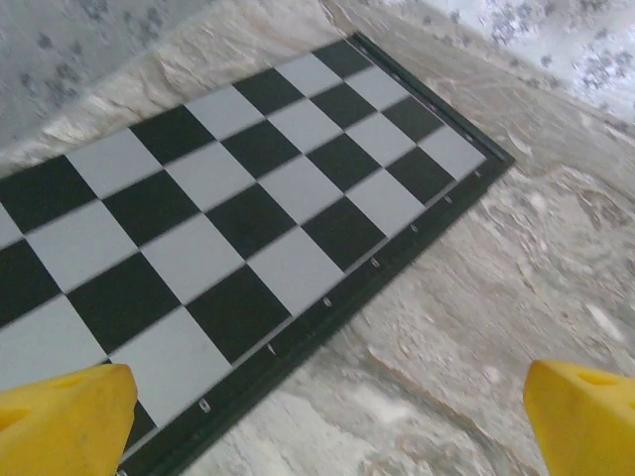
Prompt: Between the spot at column 590, row 161 and the spot at column 431, row 420, which is further from where the shot was taken?
Response: The spot at column 590, row 161.

Prompt: From the camera, how far is the spot at column 480, row 193, in cm? Roughly is fine. Don't use digits.
Response: Twenty-eight centimetres.

Prompt: Tell me how far into the scene the spot at column 474, row 342 sits, measured from the camera. Use cm. Roughly is fine. Don't use digits.
Response: Twenty-six centimetres.

Prompt: Tell me how far into the scene the spot at column 501, row 335 sits, measured from the camera. Use cm. Roughly is fine. Don't use digits.
Response: Twenty-seven centimetres.

Prompt: Along the viewing direction, how far away is the spot at column 90, row 32, in cm? Roughly is fine. Don't use digits.
Response: Thirty-four centimetres.

Prompt: How far are the spot at column 590, row 161 and the spot at column 90, row 32 from each other, in cm? Roughly is fine. Don't use digits.
Response: Forty-nine centimetres.

Prompt: distance from camera to the spot at column 151, row 29, in cm? Roughly is fine. Don't use digits.
Response: Forty centimetres.

